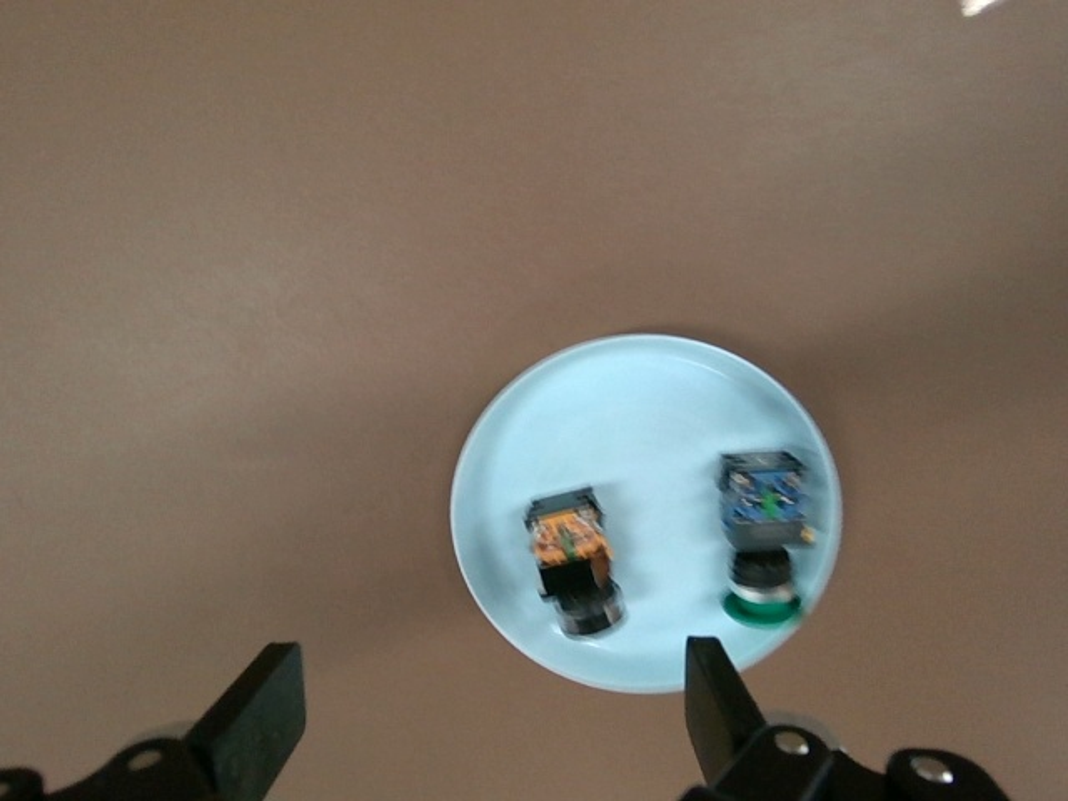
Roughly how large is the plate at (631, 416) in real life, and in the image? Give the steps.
Physical size ~ 18.5 cm
Edge pixels: (451, 513), (840, 513)
Size in the image = 840 - 451 = 389 px
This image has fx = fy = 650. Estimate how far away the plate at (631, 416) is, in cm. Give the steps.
Depth = focal length * physical size / size in the image = 650 * 18.5 / 389 = 30.9 cm
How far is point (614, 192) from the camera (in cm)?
29.3
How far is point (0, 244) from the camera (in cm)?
32.4
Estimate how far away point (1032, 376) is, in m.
0.296
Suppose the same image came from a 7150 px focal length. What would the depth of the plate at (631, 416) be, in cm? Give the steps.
Depth = focal length * physical size / size in the image = 7150 * 18.5 / 389 = 340.0 cm
